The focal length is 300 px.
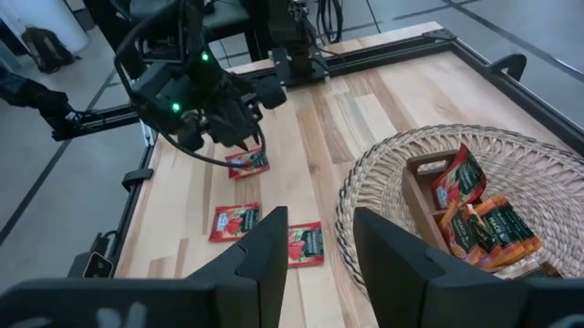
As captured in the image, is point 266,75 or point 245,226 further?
point 266,75

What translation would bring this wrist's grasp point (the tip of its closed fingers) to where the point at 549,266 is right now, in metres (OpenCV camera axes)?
(0.224, 0.074, 0.159)

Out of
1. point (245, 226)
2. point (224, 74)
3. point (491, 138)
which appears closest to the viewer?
point (224, 74)

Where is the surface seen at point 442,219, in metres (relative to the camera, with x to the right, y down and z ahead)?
(0.178, 0.064, 0.350)

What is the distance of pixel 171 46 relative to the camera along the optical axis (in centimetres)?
35.3

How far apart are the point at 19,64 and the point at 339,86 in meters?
4.659

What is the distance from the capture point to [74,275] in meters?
0.386

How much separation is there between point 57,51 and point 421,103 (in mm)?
4410

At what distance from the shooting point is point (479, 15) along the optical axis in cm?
272.5

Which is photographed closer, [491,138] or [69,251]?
[491,138]

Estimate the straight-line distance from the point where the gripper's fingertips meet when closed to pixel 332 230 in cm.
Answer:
32.8

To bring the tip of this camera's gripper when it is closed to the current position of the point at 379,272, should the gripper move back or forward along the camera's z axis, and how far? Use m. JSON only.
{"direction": "back", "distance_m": 0.027}

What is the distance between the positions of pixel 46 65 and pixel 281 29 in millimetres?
4204

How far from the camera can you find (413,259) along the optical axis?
0.067 meters

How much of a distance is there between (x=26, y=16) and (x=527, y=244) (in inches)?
190.25

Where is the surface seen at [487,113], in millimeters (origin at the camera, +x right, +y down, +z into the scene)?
(358, -96, 539)

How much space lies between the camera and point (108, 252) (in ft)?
1.510

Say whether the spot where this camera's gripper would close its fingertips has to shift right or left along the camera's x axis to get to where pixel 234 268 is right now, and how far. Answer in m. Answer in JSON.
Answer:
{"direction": "left", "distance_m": 0.023}

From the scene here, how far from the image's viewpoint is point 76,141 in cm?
238.6

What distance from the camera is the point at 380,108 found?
60.5 centimetres

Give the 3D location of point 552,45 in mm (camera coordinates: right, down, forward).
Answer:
(1941, -902, 2192)

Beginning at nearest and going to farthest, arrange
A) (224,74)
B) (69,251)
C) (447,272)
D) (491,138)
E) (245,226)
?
(447,272) < (224,74) < (245,226) < (491,138) < (69,251)

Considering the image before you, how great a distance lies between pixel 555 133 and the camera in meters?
0.473

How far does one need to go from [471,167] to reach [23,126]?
3637 mm

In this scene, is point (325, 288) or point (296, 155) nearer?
point (325, 288)

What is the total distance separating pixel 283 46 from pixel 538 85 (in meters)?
2.059

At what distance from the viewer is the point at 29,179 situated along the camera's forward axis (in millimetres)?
2136
